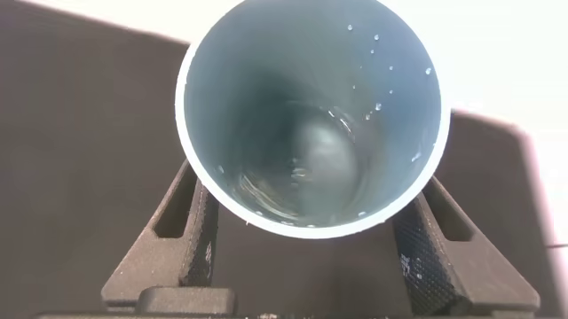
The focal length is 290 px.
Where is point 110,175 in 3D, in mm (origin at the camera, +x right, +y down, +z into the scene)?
(-193, 14, 322)

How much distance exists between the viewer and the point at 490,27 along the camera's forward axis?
36.0 centimetres

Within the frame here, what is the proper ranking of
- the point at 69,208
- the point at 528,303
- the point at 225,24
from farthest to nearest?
1. the point at 69,208
2. the point at 225,24
3. the point at 528,303

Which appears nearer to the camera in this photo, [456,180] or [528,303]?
[528,303]

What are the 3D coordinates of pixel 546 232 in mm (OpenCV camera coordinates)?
(361, 95, 389)

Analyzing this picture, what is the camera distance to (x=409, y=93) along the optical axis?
99 millimetres

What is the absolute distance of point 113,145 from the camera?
33.7cm

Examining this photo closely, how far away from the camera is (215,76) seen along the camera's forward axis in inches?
3.99

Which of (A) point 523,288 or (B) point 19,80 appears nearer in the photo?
(A) point 523,288

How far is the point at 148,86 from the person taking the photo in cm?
38.1

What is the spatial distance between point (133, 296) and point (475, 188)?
45.3 centimetres

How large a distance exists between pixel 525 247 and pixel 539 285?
4.6 cm

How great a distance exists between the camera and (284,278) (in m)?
0.310

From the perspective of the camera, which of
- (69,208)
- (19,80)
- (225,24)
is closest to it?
(225,24)

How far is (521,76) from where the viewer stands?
0.386 meters

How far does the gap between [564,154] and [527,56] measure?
0.157 meters

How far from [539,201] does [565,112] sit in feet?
0.436

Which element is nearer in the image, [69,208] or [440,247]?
[440,247]

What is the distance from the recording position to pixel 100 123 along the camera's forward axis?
0.347 meters

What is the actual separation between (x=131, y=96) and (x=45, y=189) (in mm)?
145

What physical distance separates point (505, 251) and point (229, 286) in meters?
0.351

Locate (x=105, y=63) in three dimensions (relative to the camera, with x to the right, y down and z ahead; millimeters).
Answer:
(-240, -135, 388)

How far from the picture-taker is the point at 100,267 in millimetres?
282
